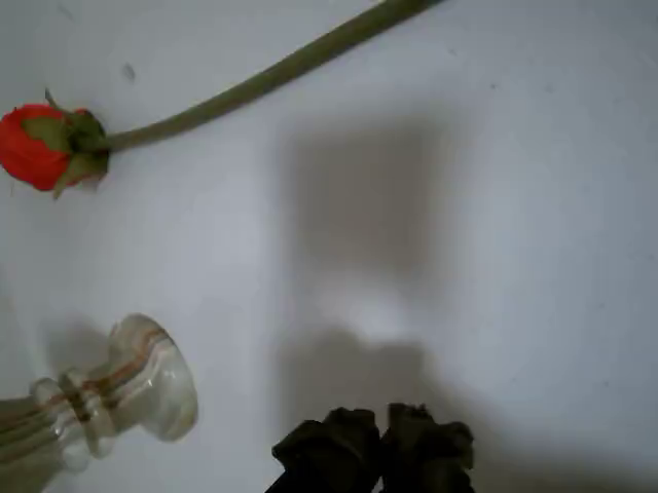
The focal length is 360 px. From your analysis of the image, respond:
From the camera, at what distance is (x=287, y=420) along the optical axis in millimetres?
143

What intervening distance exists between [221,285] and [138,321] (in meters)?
0.054

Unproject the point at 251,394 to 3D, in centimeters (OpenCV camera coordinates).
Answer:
(-2.0, 5.2, 14.9)

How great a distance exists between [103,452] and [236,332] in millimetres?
72

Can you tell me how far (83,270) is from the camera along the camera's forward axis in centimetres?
20.4

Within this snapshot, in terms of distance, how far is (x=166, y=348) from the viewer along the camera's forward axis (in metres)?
0.158

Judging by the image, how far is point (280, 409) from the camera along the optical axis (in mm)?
143

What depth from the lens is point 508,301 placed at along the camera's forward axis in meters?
0.097

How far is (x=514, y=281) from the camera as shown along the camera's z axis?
0.312 ft

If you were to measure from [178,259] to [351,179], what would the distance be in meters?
0.084

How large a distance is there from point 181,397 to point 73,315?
0.374 feet

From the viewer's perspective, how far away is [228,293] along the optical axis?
0.143 meters

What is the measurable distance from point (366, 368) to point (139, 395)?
10.0 cm

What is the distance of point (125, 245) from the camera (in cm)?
17.3

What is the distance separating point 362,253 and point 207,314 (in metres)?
0.074

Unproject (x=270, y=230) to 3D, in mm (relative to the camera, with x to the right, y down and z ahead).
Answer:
(-11, -14, 130)

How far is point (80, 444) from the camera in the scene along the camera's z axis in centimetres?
13.5

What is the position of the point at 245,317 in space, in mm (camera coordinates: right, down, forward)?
(-22, 19, 141)
